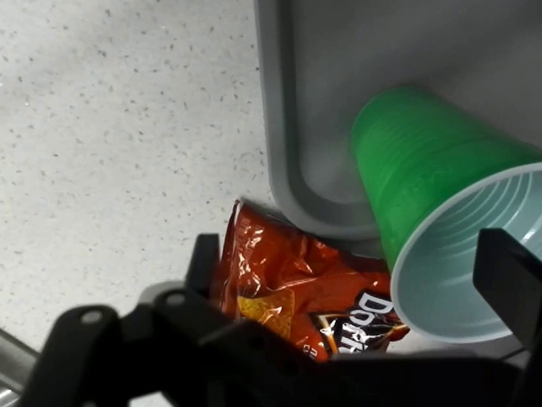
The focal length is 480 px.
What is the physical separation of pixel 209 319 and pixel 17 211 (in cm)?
22.4

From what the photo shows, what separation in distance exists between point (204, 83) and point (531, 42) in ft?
0.599

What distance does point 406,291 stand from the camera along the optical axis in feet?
0.660

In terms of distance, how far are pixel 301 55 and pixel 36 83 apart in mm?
138

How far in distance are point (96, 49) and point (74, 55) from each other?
0.012 m

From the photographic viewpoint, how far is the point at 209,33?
0.240 metres

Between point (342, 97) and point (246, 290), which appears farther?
point (246, 290)

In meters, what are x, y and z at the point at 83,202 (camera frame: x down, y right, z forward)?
(0.000, -0.113, 0.284)

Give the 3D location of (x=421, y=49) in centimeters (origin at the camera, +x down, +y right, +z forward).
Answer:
(-8.4, 8.2, 26.0)

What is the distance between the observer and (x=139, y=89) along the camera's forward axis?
0.250 metres

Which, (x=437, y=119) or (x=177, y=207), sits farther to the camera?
(x=177, y=207)

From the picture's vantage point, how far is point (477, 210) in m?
0.232

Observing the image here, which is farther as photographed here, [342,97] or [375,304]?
[375,304]

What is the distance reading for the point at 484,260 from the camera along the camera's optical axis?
0.506 ft

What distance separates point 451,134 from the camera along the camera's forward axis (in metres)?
0.199

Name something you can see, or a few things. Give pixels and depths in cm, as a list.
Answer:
- red chip bag (286, 267): 29.0 cm

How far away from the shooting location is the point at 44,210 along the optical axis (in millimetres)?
282

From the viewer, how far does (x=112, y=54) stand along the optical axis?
238 mm
